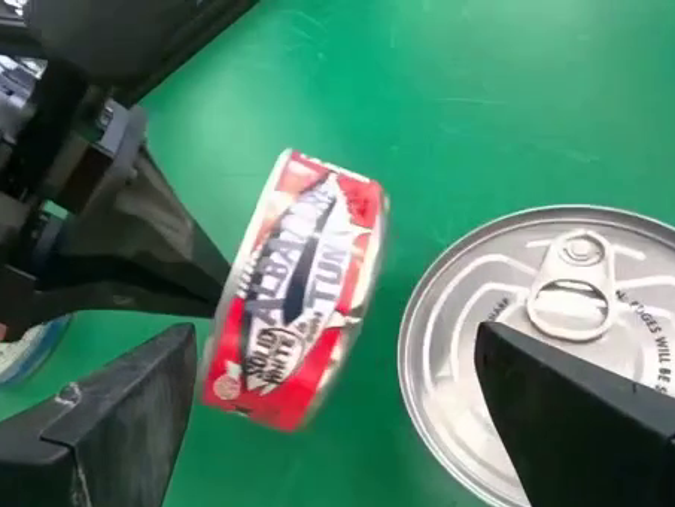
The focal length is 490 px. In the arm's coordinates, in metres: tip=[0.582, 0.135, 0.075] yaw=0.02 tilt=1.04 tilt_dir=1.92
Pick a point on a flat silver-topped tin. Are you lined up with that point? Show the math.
Flat silver-topped tin: at (587, 343)
Where the gripper would land if lowered straight down: (406, 399)
Gap right in the image ≈ 0.048 m
Gap up in the image ≈ 0.007 m
Image right, in the arm's axes = (cos(yaw), sin(yaw)) = (cos(0.02), sin(0.02)) = (1.000, 0.020)
Image up, in the arm's axes = (-sin(yaw), cos(yaw)) = (-0.020, 1.000)
Move = gap right · image right + gap up · image up = 0.048 · (1.000, 0.020) + 0.007 · (-0.020, 1.000) = (0.048, 0.008) m
Target = tip + move = (0.582, 0.135) + (0.048, 0.008) = (0.630, 0.143) m
Length of the move = √(0.048² + 0.008²) = 0.049 m
Lined up (within 0.02 m)? 0.049 ≥ 0.02, so no
